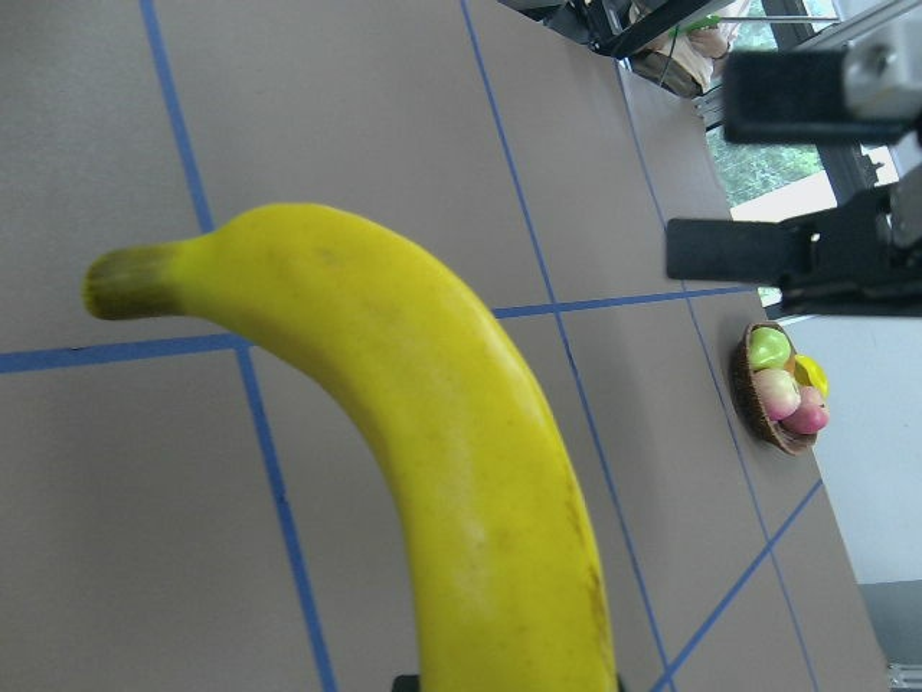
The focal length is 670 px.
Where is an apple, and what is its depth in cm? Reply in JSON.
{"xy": [770, 346], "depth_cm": 108.6}
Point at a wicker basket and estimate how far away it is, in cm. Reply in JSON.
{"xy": [770, 431], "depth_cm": 105.8}
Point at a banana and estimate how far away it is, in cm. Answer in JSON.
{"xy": [314, 281], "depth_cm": 13.2}
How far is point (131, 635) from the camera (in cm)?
33.2
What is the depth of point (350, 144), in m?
0.556
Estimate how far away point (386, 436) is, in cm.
12.3
